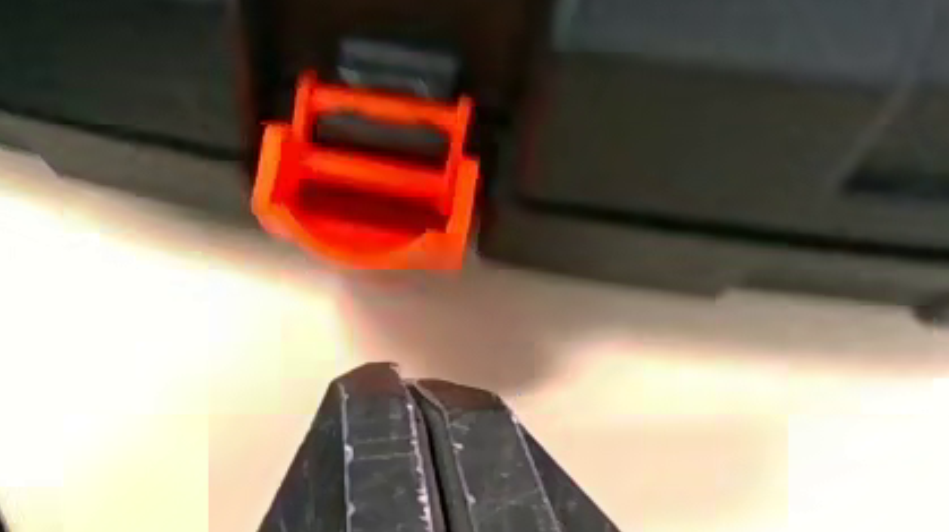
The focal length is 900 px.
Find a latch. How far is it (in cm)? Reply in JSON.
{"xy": [365, 175], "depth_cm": 12.0}
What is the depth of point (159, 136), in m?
0.136
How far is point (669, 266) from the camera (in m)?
0.137
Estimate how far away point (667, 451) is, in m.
0.146
